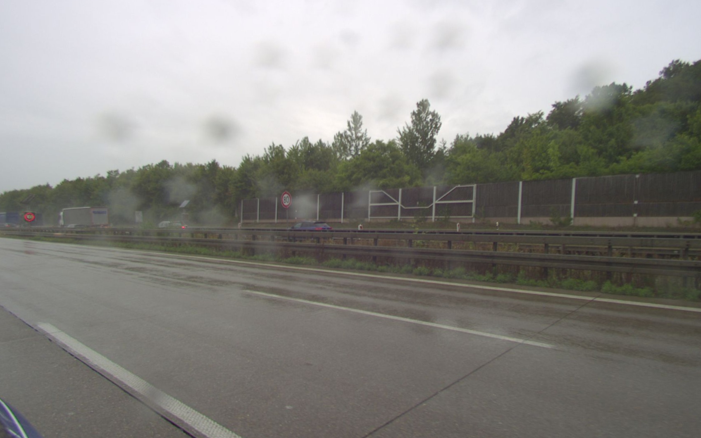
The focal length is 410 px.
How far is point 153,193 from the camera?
78.3m

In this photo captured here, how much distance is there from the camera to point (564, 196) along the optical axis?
106 ft

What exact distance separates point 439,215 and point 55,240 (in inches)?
1332

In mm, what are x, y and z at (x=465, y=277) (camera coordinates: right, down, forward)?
(2922, 1452, 10570)

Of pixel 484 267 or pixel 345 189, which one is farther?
pixel 345 189

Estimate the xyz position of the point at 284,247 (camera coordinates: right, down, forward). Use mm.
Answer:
(-2548, 1070, 15957)

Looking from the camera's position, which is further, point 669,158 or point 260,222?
point 260,222

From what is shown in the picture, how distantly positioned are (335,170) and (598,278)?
171ft

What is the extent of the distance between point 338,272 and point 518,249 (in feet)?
17.8

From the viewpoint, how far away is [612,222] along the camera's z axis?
3032cm

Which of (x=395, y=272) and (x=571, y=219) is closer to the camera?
(x=395, y=272)

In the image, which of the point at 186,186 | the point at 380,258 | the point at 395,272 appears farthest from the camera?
the point at 186,186

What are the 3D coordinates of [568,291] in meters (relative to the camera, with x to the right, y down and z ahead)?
(4.71, 1.53, 9.02)

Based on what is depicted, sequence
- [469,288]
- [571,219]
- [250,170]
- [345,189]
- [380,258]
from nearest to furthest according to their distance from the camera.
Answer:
[469,288], [380,258], [571,219], [345,189], [250,170]

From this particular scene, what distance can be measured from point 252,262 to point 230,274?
14.8 ft

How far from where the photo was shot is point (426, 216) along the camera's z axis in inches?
1588

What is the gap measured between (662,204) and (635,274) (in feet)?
82.7

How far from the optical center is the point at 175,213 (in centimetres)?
7427

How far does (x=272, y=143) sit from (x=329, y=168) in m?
14.5

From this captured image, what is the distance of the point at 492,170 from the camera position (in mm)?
35565

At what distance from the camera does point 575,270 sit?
9.76 meters

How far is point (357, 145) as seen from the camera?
69.5m

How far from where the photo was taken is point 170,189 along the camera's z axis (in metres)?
77.6
